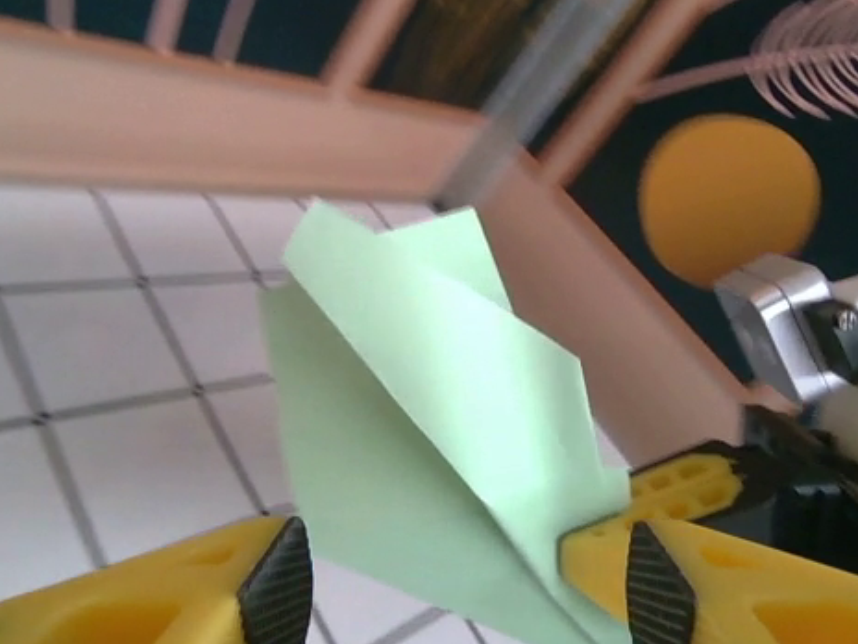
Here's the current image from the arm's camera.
Seen from the wrist camera, the thin pale green paper sheet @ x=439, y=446 is offset from the fingertips by 0.8 centimeters to the left.
Only counting the approach direction, the thin pale green paper sheet is forward of the fingertip plane by 11.2 centimeters.
